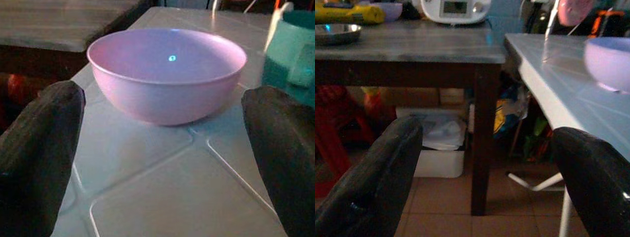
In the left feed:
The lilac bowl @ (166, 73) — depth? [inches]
The distance from the camera to the lilac bowl @ (166, 73) is 11.9in.

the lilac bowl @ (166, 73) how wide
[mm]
Side to side, the width of the lilac bowl @ (166, 73) is about 119mm.

